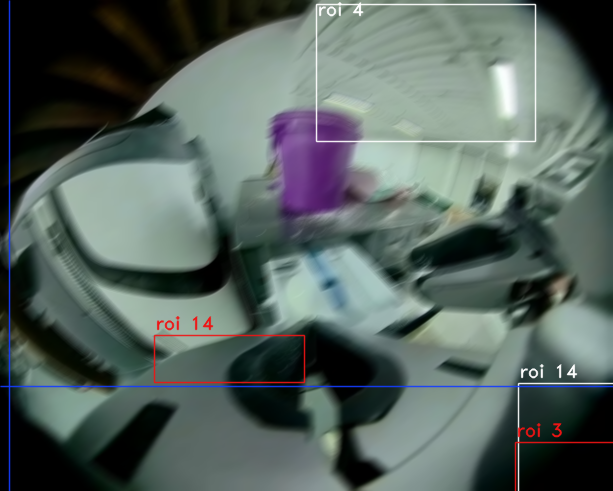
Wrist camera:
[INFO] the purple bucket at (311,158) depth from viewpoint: 20.4 cm
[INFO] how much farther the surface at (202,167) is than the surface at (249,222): 56.1 cm
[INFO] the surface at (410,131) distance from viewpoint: 343.7 cm
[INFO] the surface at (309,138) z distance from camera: 18.3 cm
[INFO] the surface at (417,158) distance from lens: 416.6 cm
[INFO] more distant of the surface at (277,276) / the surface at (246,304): The surface at (246,304)
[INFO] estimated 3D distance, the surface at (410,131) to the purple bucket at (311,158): 592.4 cm
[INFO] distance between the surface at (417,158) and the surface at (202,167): 645.3 cm
